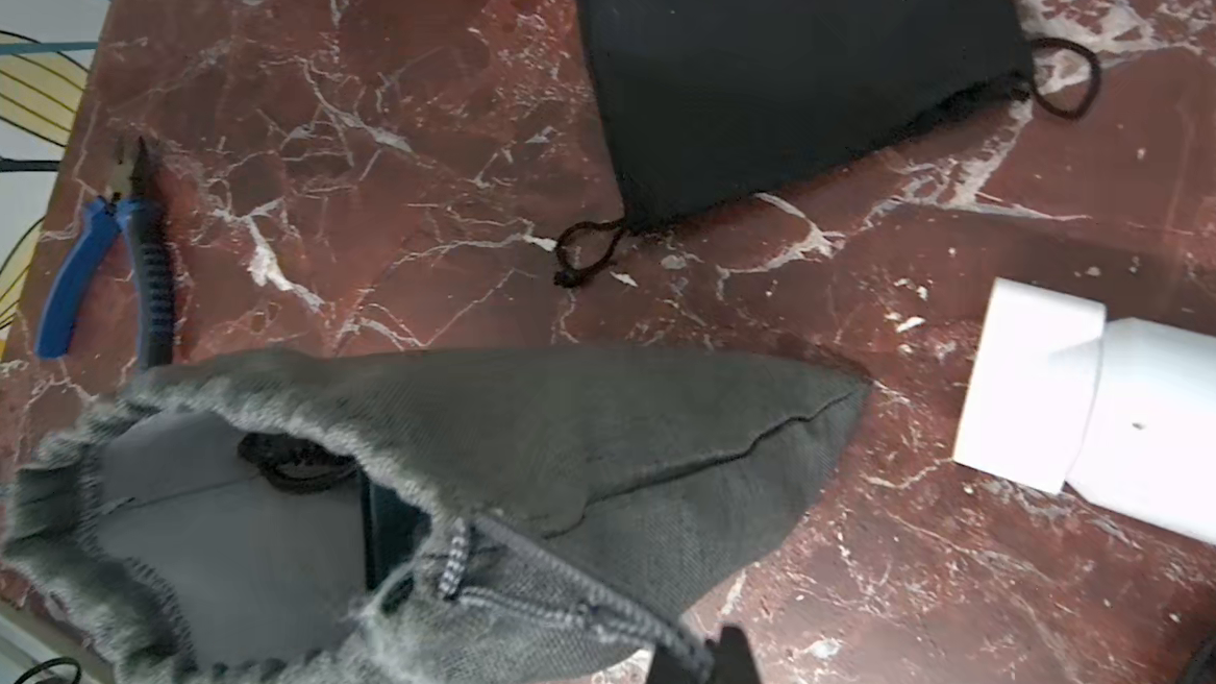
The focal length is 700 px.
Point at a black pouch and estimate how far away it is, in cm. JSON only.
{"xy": [794, 0], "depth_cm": 34.6}
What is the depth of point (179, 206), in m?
0.476
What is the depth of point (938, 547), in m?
0.302
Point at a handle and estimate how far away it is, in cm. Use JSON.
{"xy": [100, 230], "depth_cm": 47.7}
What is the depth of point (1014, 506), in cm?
29.5
